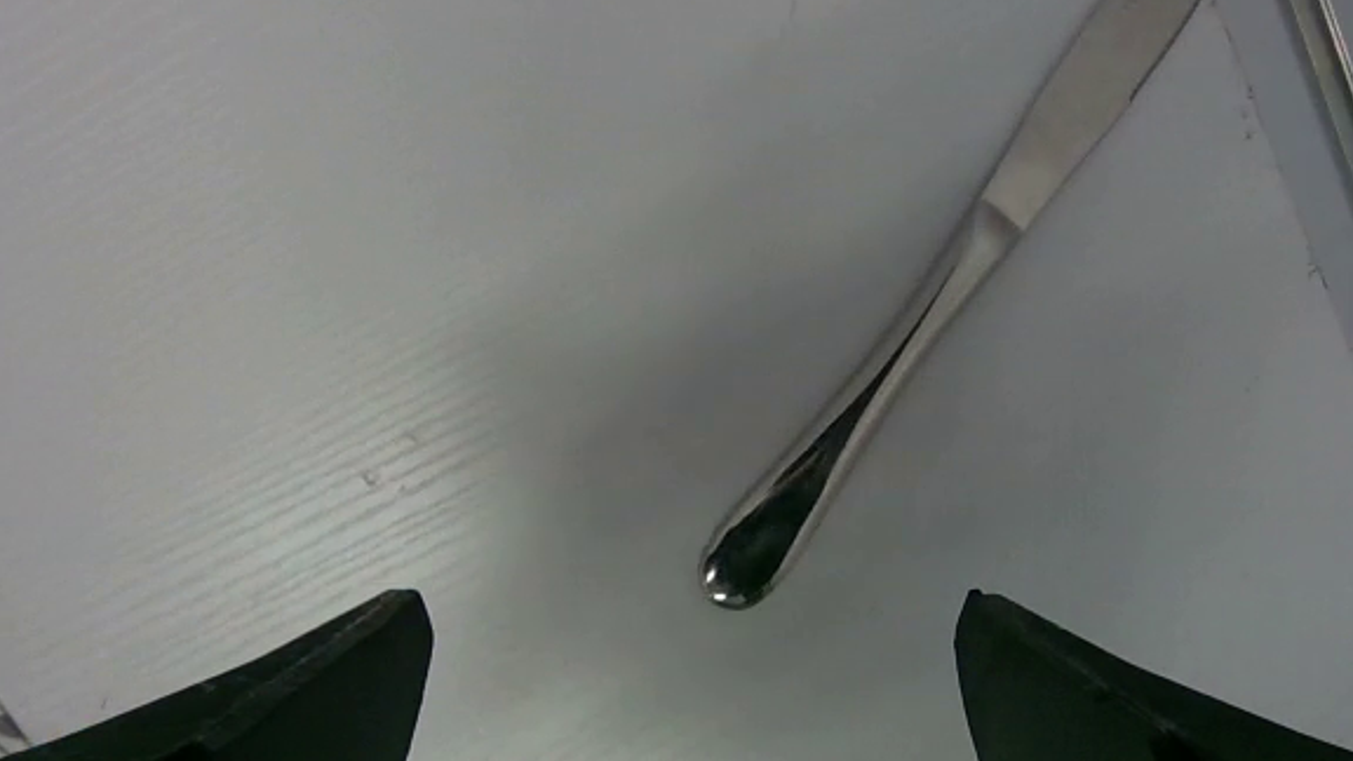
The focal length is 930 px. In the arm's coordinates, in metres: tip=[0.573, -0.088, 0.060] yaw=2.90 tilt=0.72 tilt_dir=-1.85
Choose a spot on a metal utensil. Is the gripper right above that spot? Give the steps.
Metal utensil: at (1135, 19)
Where the gripper would land: (682, 551)
Gap right in the image ~ 0.091 m
Gap up in the image ~ 0.107 m
Image right, in the arm's axes = (cos(yaw), sin(yaw)) = (cos(2.90), sin(2.90)) = (-0.971, 0.239)
Image up, in the arm's axes = (-sin(yaw), cos(yaw)) = (-0.239, -0.971)
Move = gap right * image right + gap up * image up = 0.091 * (-0.971, 0.239) + 0.107 * (-0.239, -0.971) = (-0.114, -0.082) m
Target = tip + move = (0.573, -0.088) + (-0.114, -0.082) = (0.459, -0.170) m
Length of the move = sqrt((-0.114)**2 + (-0.082)**2) = 0.140 m
Lined up (within 0.02 m)? 0.140 >= 0.02, so no
